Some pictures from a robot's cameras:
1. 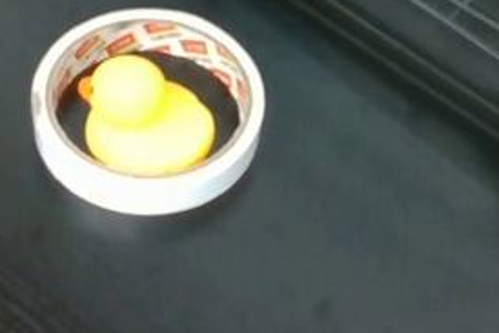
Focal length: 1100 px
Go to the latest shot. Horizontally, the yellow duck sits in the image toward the left.
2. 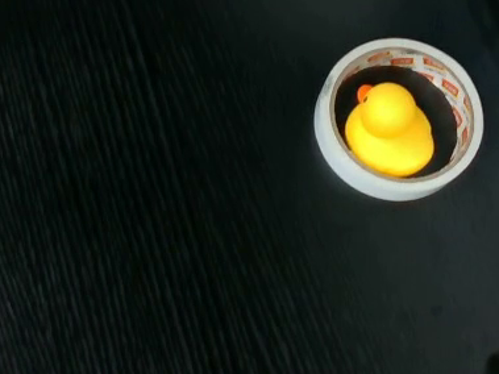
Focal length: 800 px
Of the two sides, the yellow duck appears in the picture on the right.
